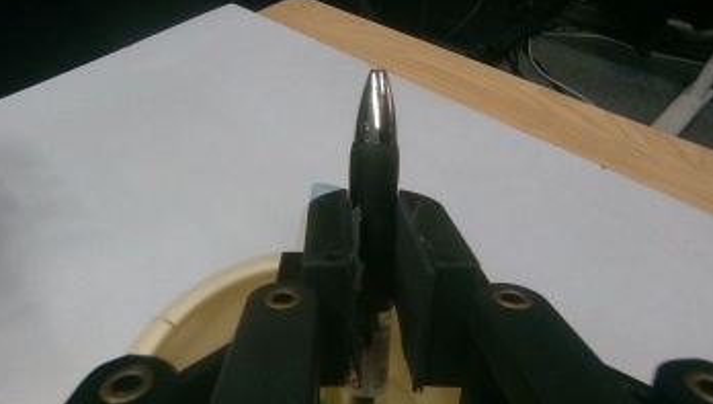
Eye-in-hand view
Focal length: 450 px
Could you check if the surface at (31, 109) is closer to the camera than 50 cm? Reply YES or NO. YES
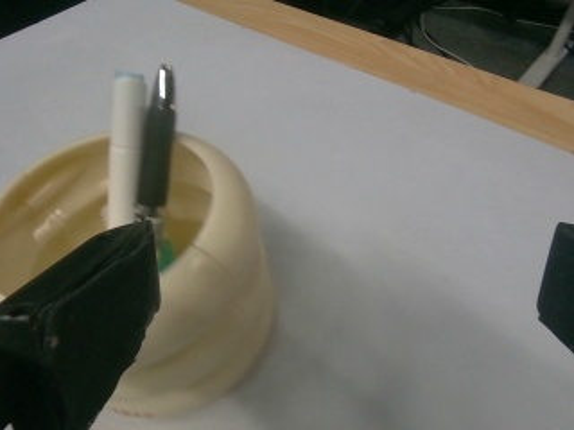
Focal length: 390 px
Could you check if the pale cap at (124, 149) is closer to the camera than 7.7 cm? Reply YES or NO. NO
